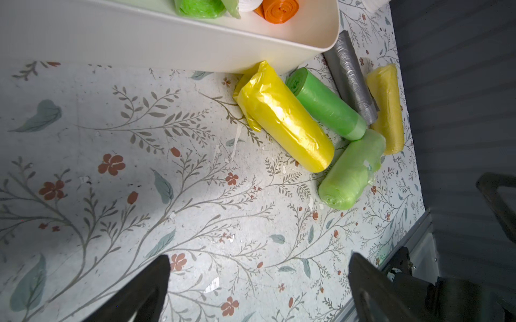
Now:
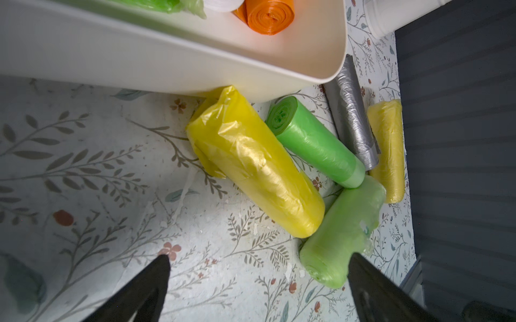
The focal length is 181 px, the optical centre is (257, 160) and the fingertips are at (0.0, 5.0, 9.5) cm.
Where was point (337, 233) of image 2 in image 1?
[346, 169]
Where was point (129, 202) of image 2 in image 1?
[206, 145]
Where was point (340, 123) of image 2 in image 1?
[343, 88]
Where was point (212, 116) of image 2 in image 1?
[256, 80]
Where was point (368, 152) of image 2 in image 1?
[368, 109]
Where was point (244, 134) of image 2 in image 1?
[276, 92]
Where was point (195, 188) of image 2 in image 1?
[242, 138]
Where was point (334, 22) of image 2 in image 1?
[328, 4]
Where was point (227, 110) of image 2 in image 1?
[264, 76]
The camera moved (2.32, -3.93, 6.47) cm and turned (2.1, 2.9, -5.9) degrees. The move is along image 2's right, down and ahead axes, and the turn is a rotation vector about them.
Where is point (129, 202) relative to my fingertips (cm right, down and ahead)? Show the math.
Same point in image 1: (206, 145)
Lens distortion: small
Corrected for the turn = (206, 145) rotated by (-2.1, -2.9, 5.9) degrees = (198, 146)
Shift in x = 198 - 129 = 69 px
Pixels from centre = 198 - 257 = -59 px
Depth = (focal length × move right - pixels from centre × move ahead) / shift = (181 × 2.32 - (-59) × 6.47) / 69 = (419.92 - (-381.73)) / 69 = 801.65 / 69 = 11.6 cm
Right of the camera ≈ -8.2 cm
Down from the camera ≈ 2.5 cm
From the fingertips = (right, down, depth) - fingertips = (-8.2, 2.5, 11.6) - (0.0, 5.0, 9.5) = (-8.2, -2.5, 2.1) cm
If I closed now, would that point be between the fingertips? no
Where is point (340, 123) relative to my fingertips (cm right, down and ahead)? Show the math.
Same point in image 1: (343, 88)
Lens distortion: small, but non-square pixels can throw off triangulation
Depth ≈ 24.5 cm
Right of the camera ≈ 11.3 cm
Down from the camera ≈ -4.8 cm
From the fingertips = (right, down, depth) - fingertips = (11.3, -4.8, 24.5) - (0.0, 5.0, 9.5) = (11.3, -9.8, 15.0) cm
If I closed now, would that point be between the fingertips? no
